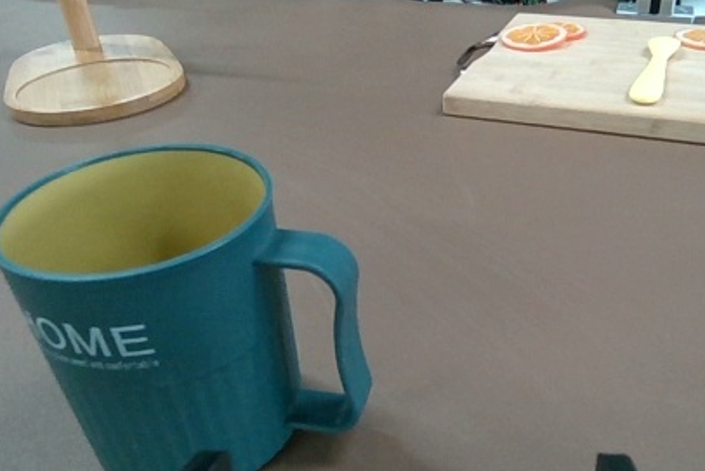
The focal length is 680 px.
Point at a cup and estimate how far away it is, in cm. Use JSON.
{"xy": [177, 381], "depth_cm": 20.0}
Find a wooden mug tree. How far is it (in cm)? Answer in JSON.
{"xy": [85, 79], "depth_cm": 56.4}
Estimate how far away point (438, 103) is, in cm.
52.6
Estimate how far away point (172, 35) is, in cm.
70.3
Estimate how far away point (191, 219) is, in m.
0.254
